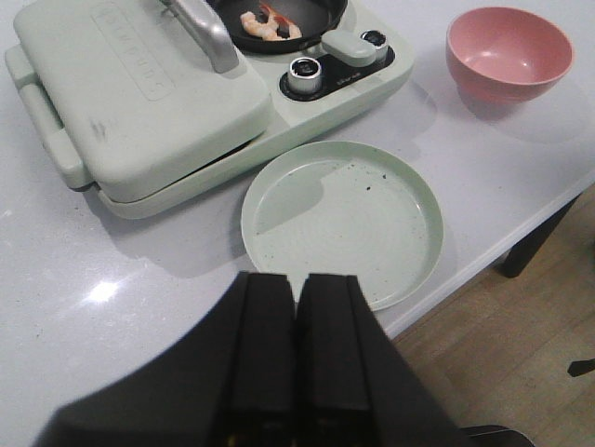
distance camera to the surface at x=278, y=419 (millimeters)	71
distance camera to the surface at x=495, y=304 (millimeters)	1233
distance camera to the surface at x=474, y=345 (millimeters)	1169
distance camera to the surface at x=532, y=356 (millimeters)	1158
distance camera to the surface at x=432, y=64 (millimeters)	569
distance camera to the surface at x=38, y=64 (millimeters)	416
